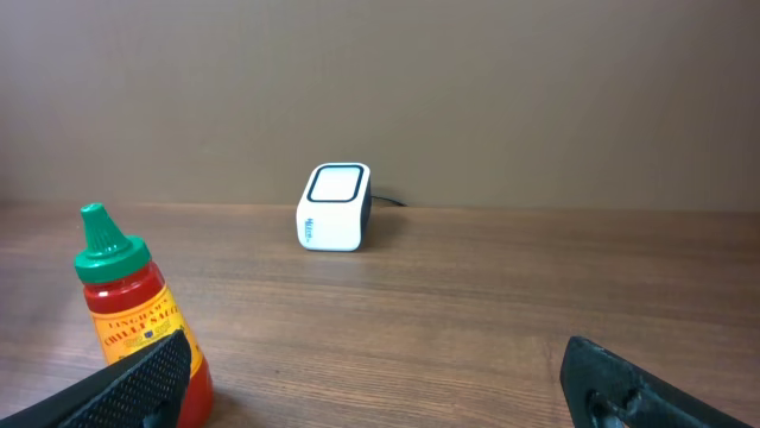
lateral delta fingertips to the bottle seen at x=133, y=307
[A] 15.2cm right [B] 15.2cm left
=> B
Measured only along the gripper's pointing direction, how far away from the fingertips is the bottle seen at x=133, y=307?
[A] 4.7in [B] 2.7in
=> A
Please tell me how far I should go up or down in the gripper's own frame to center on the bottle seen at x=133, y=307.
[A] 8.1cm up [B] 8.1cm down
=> B
